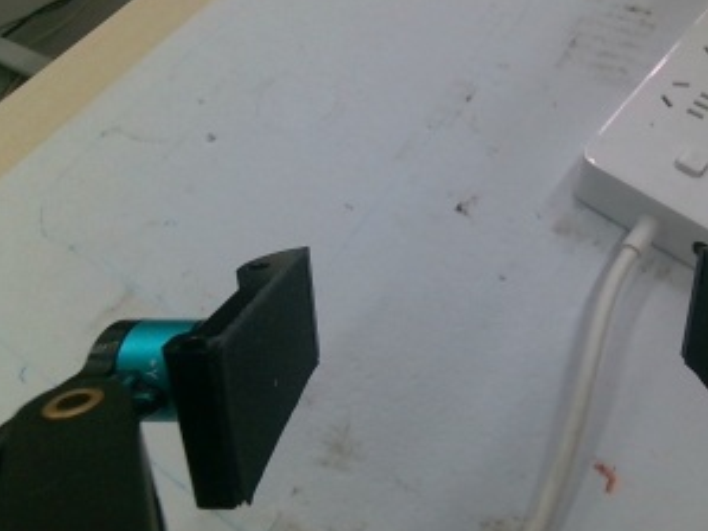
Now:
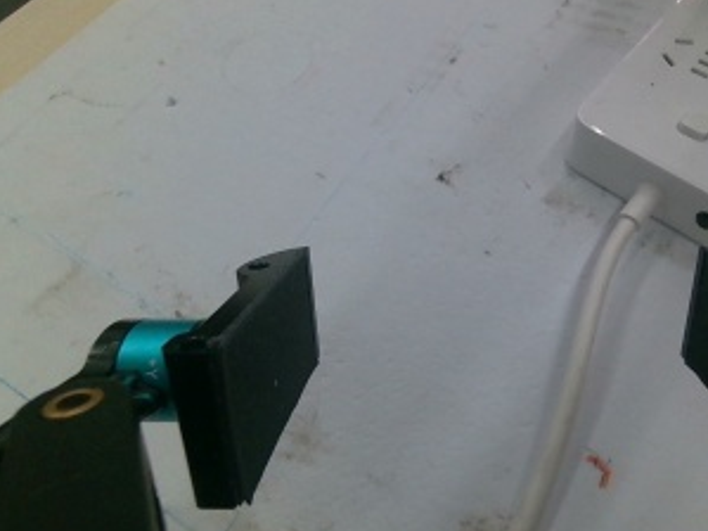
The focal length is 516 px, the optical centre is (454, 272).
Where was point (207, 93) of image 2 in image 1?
[243, 129]
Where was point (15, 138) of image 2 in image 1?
[71, 172]
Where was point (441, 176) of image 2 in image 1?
[459, 207]
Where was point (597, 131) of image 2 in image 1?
[602, 168]
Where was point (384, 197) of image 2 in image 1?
[407, 227]
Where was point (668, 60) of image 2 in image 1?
[667, 101]
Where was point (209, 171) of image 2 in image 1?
[247, 202]
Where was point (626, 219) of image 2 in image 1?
[628, 248]
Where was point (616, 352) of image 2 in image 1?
[620, 369]
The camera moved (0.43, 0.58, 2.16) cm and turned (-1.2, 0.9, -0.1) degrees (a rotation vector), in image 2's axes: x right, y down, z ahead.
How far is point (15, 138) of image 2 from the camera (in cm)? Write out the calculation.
Same point in image 1: (71, 172)
Lens distortion: small
Corrected for the turn = (71, 172) rotated by (1.2, -0.9, 0.1) degrees = (57, 159)
Shift in x = 57 - 15 = 42 px
Pixels from centre = 57 - 454 = -397 px
Depth = (focal length · move right - pixels from centre · move ahead) / shift = (516 · 0.43 - (-397) · 2.16) / 42 = (221.88 - (-857.52)) / 42 = 1079.4 / 42 = 25.7 cm
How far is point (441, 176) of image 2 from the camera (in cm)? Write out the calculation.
Same point in image 1: (459, 207)
Lens distortion: small
Corrected for the turn = (459, 207) rotated by (1.2, -0.9, 0.1) degrees = (451, 196)
Shift in y = 196 - 176 = 20 px
Pixels from centre = 196 - 272 = -76 px
Depth = (focal length · move down - pixels from centre · move ahead) / shift = (516 · 0.58 - (-76) · 2.16) / 20 = (299.28 - (-164.16)) / 20 = 463.44 / 20 = 23.2 cm
